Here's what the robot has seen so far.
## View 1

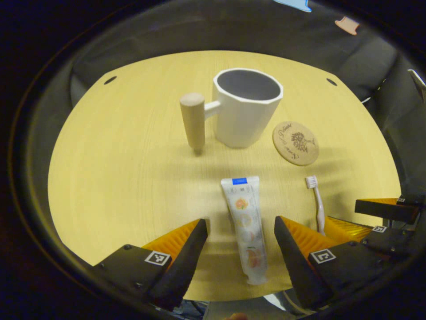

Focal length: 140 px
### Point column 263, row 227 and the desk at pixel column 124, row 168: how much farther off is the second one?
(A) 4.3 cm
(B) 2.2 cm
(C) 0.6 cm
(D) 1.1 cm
(A)

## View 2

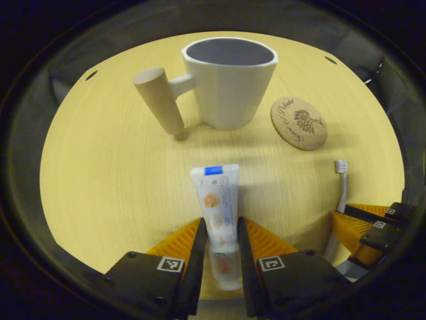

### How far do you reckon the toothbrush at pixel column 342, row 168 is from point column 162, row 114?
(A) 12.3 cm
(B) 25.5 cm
(B)

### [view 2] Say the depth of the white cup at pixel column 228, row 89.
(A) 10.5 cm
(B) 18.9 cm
(A)

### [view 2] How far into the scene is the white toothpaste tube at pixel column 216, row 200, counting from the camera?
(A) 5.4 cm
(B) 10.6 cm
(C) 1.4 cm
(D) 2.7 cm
(B)

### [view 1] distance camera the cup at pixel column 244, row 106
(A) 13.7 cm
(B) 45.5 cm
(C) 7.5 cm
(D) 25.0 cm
(A)

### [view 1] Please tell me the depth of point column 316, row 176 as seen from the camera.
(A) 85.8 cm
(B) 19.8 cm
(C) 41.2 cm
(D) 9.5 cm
(B)

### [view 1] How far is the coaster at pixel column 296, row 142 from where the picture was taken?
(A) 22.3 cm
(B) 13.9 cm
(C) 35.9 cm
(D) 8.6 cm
(A)

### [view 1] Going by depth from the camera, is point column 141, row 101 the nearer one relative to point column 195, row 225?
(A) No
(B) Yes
(A)

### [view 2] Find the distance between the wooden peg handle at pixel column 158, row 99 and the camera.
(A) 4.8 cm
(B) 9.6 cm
(B)

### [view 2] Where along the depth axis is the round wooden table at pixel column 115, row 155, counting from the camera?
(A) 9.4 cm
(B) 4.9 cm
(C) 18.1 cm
(C)

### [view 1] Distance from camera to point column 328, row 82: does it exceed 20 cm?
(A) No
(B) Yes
(B)

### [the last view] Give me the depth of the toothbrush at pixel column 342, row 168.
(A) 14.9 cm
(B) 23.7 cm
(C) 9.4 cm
(A)

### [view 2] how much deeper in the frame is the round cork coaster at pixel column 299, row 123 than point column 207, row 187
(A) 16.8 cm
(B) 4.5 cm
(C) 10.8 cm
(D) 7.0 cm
(D)

